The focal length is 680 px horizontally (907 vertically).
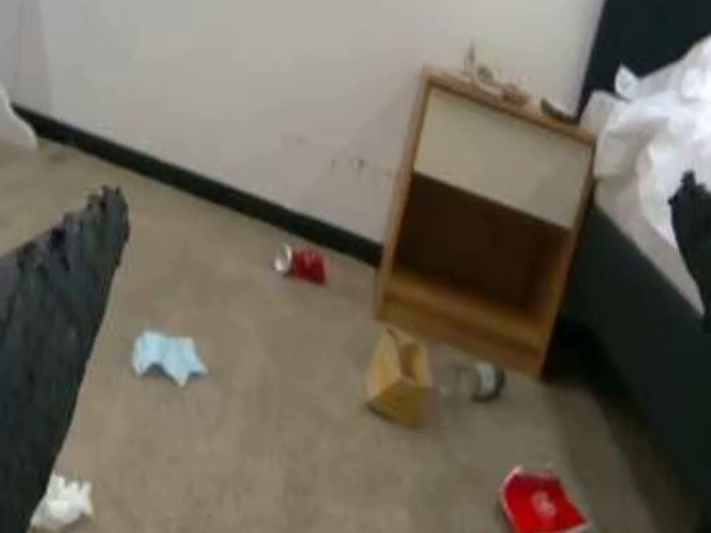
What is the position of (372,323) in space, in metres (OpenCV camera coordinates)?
(0.037, 0.094, 1.513)

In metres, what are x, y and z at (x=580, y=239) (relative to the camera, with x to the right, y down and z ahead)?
(0.499, -0.047, 1.487)

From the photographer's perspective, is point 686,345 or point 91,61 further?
point 91,61

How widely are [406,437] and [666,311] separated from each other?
0.448 meters

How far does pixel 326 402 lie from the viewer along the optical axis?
46.67 inches

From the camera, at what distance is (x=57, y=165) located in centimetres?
167.4

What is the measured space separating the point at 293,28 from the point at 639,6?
86.8 cm

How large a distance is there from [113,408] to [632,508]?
889 millimetres

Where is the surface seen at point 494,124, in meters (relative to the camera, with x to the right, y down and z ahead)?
(0.303, -0.233, 1.446)

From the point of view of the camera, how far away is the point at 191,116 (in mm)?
1782

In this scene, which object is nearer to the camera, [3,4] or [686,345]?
[686,345]

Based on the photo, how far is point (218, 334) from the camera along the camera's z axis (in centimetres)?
124.9

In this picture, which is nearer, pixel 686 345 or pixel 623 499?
pixel 686 345

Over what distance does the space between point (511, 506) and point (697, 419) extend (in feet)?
0.935

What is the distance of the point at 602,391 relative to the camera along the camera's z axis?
1.577 meters

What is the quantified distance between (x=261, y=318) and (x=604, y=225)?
0.711m

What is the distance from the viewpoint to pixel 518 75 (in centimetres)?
161.8

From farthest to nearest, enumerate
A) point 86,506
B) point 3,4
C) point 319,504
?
point 3,4 > point 319,504 > point 86,506

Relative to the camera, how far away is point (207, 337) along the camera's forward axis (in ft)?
4.030

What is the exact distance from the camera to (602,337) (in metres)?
1.275

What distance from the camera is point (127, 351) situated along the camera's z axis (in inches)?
43.71

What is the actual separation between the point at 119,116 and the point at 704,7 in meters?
1.509

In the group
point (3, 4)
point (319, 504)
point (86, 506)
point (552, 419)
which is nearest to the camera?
point (86, 506)
